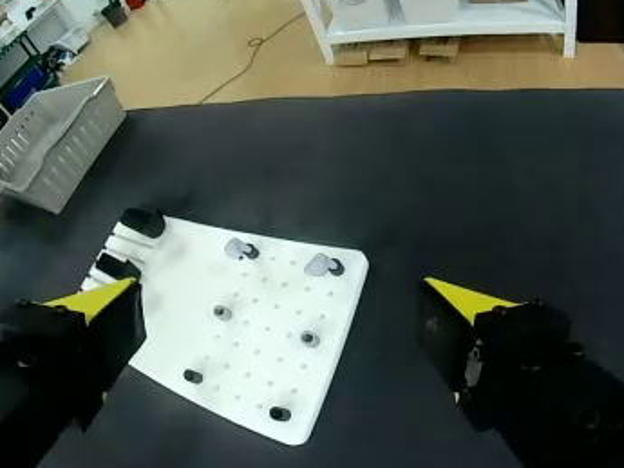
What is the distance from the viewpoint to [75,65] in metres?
3.225

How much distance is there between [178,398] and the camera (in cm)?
29.0

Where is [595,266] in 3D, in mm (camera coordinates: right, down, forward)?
(209, 37, 227)

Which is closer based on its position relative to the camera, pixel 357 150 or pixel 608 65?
pixel 357 150

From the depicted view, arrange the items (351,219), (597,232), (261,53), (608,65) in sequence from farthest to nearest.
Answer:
1. (261,53)
2. (608,65)
3. (351,219)
4. (597,232)

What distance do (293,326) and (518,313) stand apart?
22.2cm

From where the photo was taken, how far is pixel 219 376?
0.285 m

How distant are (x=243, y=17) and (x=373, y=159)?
2.523 meters

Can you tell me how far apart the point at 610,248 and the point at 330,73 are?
1.657 m

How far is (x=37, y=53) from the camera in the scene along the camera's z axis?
116.19 inches

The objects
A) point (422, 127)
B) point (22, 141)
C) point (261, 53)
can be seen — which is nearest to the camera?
point (422, 127)

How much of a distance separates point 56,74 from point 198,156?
398.4 centimetres

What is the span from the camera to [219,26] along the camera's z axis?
7.847 ft

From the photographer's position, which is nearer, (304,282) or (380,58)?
(304,282)

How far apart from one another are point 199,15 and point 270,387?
318.4cm

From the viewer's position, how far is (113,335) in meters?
0.085

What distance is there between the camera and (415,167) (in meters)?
0.331

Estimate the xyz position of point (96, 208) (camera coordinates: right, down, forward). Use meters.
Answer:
(-0.292, -0.023, 0.465)

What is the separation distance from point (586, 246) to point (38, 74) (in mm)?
4332

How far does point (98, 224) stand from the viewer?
445 mm

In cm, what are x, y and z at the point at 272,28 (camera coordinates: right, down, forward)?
(-24.3, -126.6, 211.2)

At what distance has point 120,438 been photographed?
0.282 meters

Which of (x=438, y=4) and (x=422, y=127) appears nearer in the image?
(x=422, y=127)
